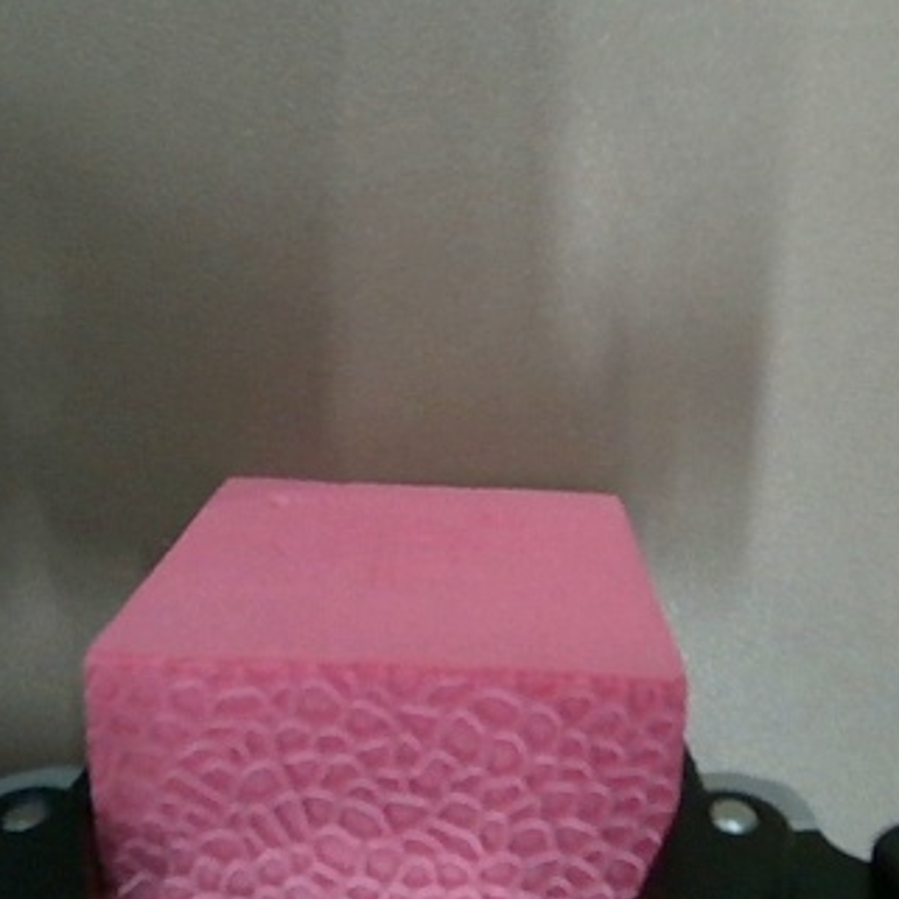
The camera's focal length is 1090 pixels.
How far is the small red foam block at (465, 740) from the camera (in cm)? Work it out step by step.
Actual size ≈ 6.0 cm
Edges: (88, 740), (681, 740)
Size in the image = 681 - 88 = 593 px
Depth = focal length × actual size / size in the image = 1090 × 6.0 / 593 = 11.0 cm
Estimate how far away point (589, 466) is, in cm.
16.5
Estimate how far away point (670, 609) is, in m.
0.170
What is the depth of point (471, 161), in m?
0.156
